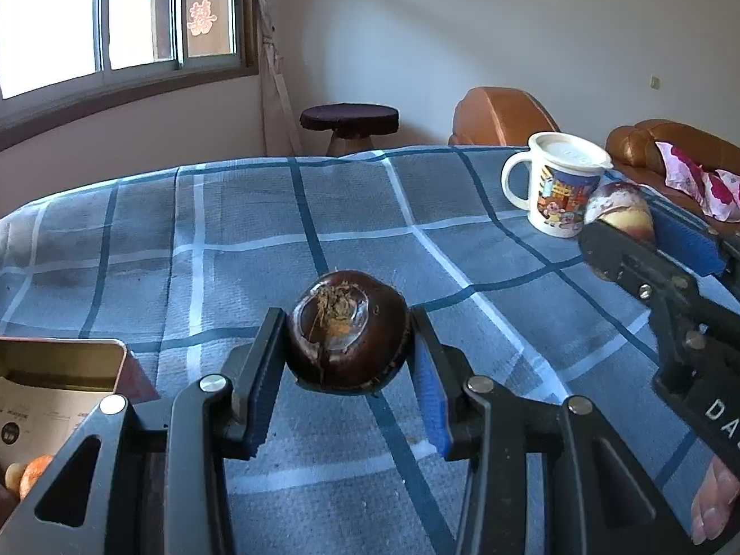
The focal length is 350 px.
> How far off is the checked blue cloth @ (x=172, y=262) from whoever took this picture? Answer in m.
0.284m
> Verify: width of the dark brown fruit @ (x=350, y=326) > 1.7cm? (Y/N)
Y
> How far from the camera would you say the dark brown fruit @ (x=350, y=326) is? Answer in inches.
4.0in
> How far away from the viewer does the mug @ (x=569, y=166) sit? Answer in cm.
28.7cm
